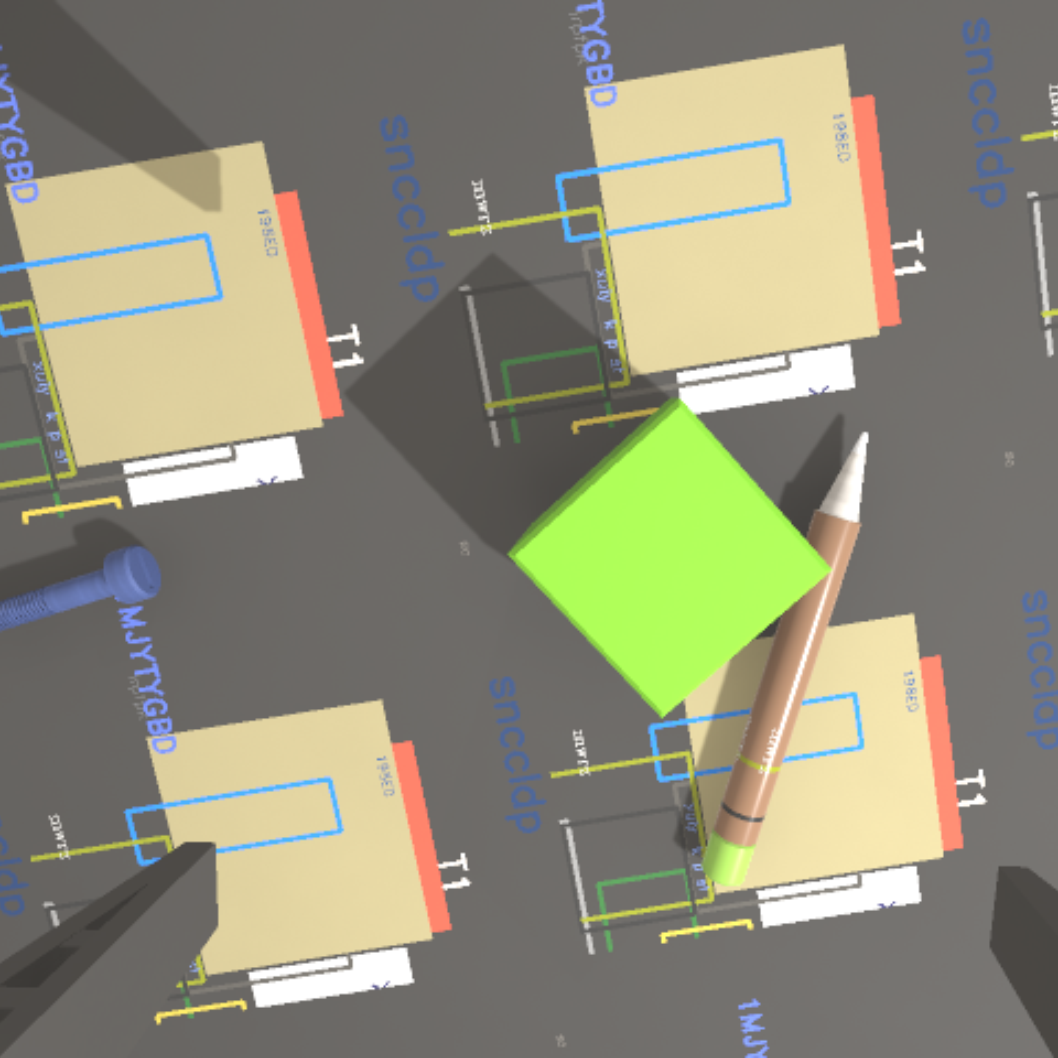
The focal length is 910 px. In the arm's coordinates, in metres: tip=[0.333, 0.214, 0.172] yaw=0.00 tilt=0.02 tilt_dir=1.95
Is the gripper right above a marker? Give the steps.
Marker: pixel (785, 682)
Spot straight below the gripper: (621, 662)
Offset right in the picture ≈ 0.046 m
Offset up in the picture ≈ -0.016 m
Picture right, in the arm's axes = (cos(yaw), sin(yaw)) = (cos(0.00), sin(0.00)) = (1.000, 0.000)
Picture up, in the arm's axes = (-sin(yaw), cos(yaw)) = (0.000, 1.000)
Move = offset right × picture right + offset up × picture up = 0.046 × (1.000, 0.000) + (-0.016) × (0.000, 1.000) = (0.046, -0.016) m
Goal = tip + move = (0.333, 0.214) + (0.046, -0.016) = (0.379, 0.198) m
Length of the move = √(0.046² + (-0.016)²) = 0.049 m
Lined up (within 0.02 m)? 0.049 ≥ 0.02, so no
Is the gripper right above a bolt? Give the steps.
Bolt: pixel (120, 578)
Spot straight below the gripper: (621, 662)
Offset right in the picture ≈ -0.134 m
Offset up in the picture ≈ 0.007 m
Picture right, in the arm's axes = (cos(yaw), sin(yaw)) = (cos(0.00), sin(0.00)) = (1.000, 0.000)
Picture up, in the arm's axes = (-sin(yaw), cos(yaw)) = (0.000, 1.000)
Move = offset right × picture right + offset up × picture up = -0.134 × (1.000, 0.000) + 0.007 × (0.000, 1.000) = (-0.134, 0.007) m
Goal = tip + move = (0.333, 0.214) + (-0.134, 0.007) = (0.199, 0.221) m
Length of the move = √((-0.134)² + 0.007²) = 0.134 m
Lined up (within 0.02 m)? 0.134 ≥ 0.02, so no
